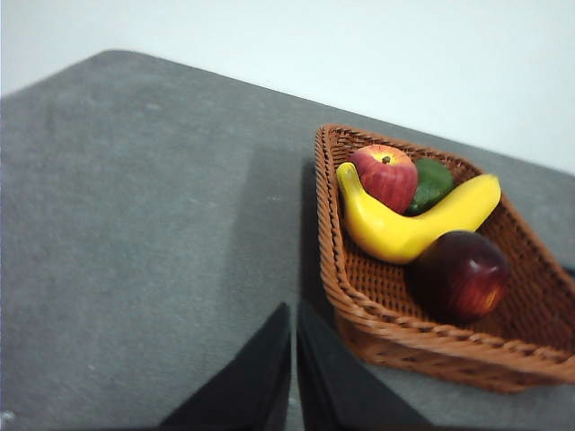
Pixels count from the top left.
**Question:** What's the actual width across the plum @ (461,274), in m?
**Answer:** 0.069

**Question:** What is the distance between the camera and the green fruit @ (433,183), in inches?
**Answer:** 15.6

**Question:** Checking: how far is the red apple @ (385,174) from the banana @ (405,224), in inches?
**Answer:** 1.9

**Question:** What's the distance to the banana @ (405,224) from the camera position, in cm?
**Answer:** 32.4

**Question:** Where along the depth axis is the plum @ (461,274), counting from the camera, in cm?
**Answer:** 28.0

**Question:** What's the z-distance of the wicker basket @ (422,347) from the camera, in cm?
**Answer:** 21.5

